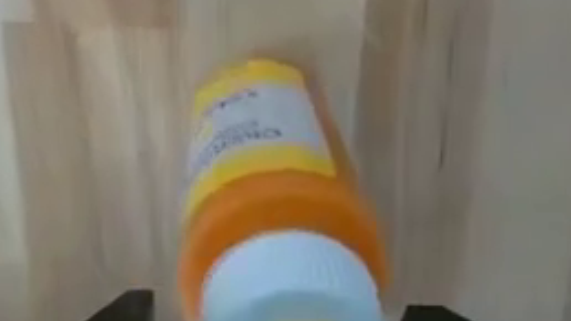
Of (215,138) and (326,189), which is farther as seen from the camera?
(215,138)

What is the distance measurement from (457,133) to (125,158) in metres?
0.09

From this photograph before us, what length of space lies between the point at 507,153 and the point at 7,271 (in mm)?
142

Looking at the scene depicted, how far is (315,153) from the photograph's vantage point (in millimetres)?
126

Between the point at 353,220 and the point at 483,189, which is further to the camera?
the point at 483,189

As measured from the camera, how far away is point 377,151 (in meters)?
0.20

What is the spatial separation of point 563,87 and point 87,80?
122 millimetres

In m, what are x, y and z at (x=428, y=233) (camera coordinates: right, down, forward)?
(0.040, 0.021, 0.206)

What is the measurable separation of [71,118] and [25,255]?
0.04 meters

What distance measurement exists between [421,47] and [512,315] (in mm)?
90

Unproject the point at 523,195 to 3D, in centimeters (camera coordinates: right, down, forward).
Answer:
(6.5, 1.0, 20.4)

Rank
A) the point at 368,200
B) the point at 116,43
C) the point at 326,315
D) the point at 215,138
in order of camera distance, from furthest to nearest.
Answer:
the point at 368,200 > the point at 116,43 > the point at 215,138 > the point at 326,315

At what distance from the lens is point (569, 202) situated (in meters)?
0.21

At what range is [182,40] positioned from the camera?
17.7 cm

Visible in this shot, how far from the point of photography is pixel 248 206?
4.34 inches

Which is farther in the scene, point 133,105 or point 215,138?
point 133,105

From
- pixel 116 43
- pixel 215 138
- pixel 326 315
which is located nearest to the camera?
pixel 326 315

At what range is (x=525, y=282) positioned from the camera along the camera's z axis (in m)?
0.22

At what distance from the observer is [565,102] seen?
19.5 cm

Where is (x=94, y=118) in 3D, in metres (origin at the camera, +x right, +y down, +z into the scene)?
(-0.050, -0.011, 0.182)

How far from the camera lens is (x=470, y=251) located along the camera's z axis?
8.27 inches

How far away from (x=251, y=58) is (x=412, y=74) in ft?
0.14

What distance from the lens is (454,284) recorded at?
0.21 metres
